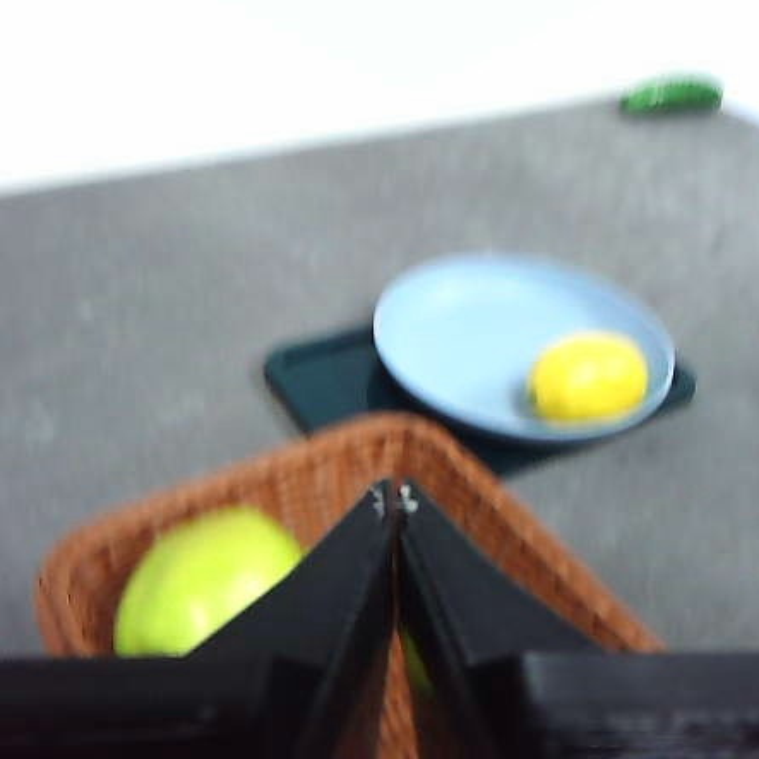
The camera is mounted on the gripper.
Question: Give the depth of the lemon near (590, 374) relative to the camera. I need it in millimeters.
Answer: 462 mm

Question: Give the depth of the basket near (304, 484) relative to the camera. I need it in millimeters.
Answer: 377 mm

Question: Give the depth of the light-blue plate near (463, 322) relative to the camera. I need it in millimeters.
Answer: 590 mm

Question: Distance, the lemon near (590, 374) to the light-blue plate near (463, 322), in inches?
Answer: 5.8 in

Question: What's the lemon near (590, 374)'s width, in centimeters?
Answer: 7.0 cm

